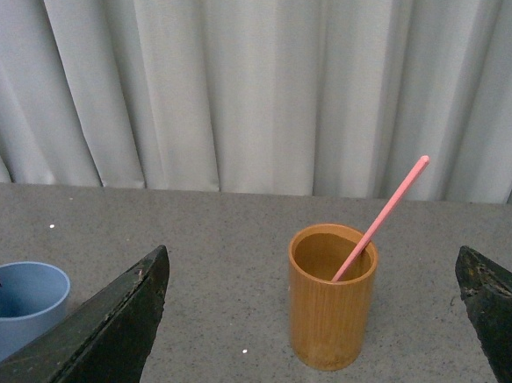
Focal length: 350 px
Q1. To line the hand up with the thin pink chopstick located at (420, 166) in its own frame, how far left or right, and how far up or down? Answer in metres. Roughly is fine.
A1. Move 0.11 metres to the right and 0.07 metres down.

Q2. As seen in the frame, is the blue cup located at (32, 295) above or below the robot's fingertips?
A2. The blue cup located at (32, 295) appears below the robot's fingertips in the frame.

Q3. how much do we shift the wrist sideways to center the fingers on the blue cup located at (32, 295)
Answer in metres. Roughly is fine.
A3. 0.26 metres to the left.

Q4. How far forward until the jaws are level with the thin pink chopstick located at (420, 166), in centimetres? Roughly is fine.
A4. I'd say 18 centimetres.

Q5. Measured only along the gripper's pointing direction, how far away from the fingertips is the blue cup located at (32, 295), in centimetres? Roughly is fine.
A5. Looks like 17 centimetres.

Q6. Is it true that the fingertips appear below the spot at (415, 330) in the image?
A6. No.

